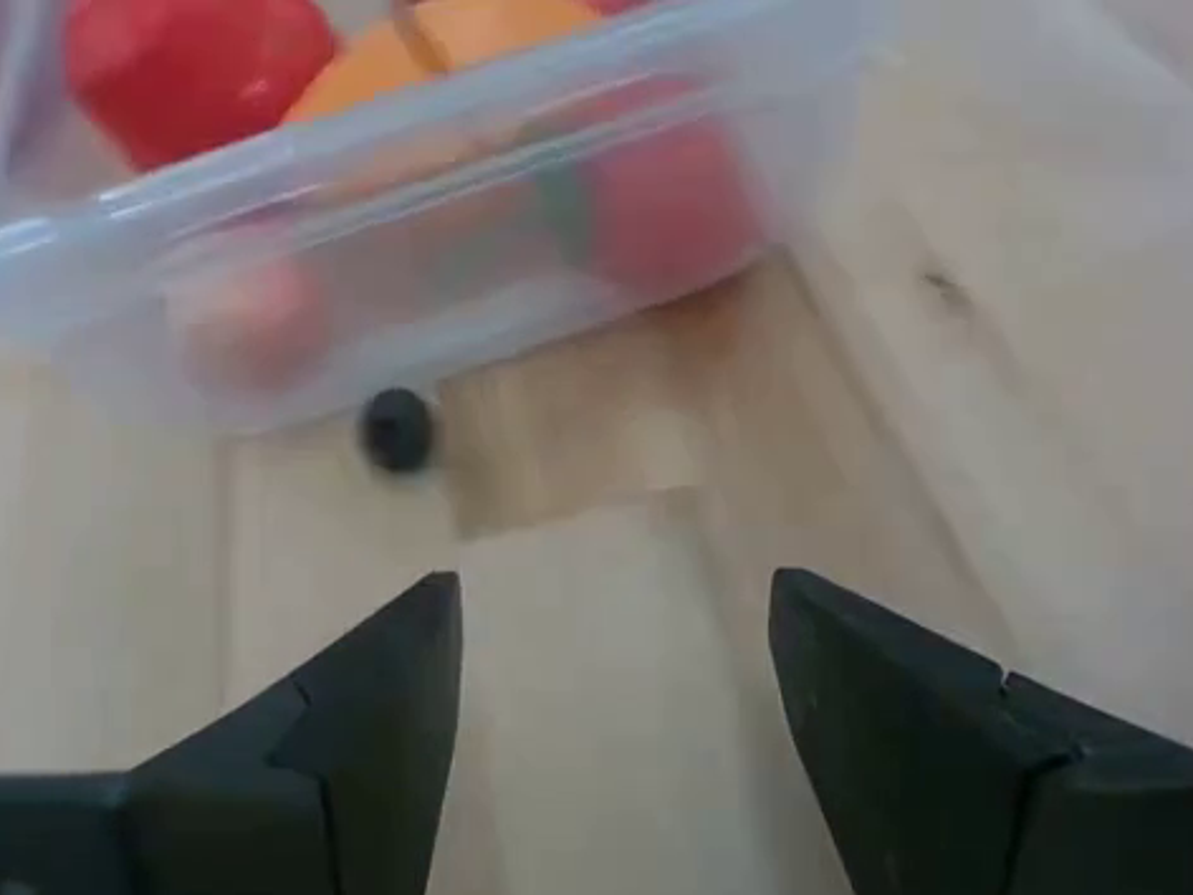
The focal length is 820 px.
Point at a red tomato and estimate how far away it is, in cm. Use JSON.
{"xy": [190, 72], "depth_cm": 16.8}
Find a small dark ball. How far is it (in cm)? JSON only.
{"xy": [398, 420], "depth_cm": 15.6}
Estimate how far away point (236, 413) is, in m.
0.161
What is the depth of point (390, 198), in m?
0.112
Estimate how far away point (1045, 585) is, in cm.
12.4
